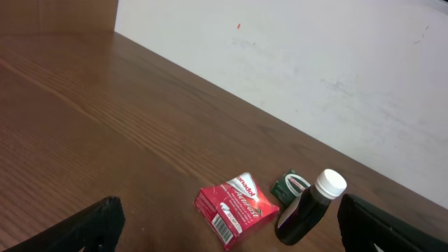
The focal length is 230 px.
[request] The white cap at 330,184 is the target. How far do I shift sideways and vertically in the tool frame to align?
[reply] 12.0 cm to the right; 9.9 cm down.
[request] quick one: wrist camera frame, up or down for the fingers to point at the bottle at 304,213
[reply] down
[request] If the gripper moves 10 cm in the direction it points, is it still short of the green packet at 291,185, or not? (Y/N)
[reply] Y.
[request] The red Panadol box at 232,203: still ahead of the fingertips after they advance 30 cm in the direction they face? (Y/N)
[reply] N.
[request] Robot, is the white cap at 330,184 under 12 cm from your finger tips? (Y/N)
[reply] N.
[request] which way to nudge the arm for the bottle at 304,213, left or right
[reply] right
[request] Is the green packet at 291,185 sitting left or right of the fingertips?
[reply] right
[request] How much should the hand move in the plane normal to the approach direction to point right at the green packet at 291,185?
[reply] 10.5 cm to the right; 17.1 cm down.
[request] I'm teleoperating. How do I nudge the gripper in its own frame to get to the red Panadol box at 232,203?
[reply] 0.9 cm to the right; 13.0 cm down; 13.4 cm forward.
